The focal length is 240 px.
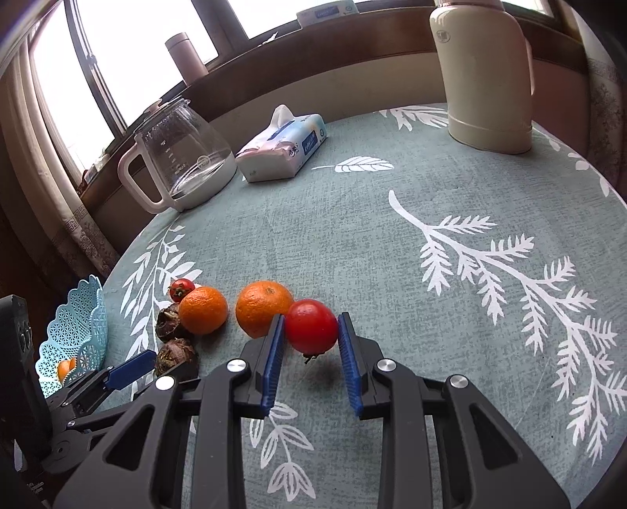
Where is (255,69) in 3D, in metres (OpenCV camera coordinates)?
(-0.123, -0.411, 0.396)

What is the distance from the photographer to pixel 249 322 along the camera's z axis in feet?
0.45

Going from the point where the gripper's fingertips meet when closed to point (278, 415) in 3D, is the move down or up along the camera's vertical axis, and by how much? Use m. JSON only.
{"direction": "down", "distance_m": 0.053}

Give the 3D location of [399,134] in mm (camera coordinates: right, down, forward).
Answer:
(124, -176, 293)

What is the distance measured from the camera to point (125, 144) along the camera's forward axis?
0.52 metres

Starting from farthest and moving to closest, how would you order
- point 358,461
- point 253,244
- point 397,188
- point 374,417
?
point 253,244, point 397,188, point 358,461, point 374,417

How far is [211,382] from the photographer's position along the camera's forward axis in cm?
6.5

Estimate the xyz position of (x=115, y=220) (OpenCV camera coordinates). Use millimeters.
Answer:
(-804, -156, 734)

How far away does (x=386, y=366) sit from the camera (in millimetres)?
74

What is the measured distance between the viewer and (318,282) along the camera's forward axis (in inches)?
6.75

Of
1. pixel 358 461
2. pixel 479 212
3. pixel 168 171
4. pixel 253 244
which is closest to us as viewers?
pixel 358 461

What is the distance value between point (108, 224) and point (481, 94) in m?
1.21

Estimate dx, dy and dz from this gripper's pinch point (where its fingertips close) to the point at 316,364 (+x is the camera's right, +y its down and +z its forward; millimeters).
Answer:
(2, 26, 3)

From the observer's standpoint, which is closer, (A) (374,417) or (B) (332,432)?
(A) (374,417)

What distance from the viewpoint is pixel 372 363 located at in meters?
0.08

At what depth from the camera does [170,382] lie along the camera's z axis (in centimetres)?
6.2

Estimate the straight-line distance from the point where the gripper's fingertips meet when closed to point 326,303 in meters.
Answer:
0.03

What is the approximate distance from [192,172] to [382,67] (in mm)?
427

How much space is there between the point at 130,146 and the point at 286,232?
689 millimetres

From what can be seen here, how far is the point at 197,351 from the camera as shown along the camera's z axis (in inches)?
6.65

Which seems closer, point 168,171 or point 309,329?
point 309,329

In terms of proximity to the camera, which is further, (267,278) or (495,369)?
(267,278)

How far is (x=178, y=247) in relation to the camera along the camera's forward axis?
0.29m

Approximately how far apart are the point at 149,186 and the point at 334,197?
694mm

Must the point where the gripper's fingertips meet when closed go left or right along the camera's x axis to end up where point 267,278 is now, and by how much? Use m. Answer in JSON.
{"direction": "left", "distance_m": 0.037}

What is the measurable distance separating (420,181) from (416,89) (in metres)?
0.36

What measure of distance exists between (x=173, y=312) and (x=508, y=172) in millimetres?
340
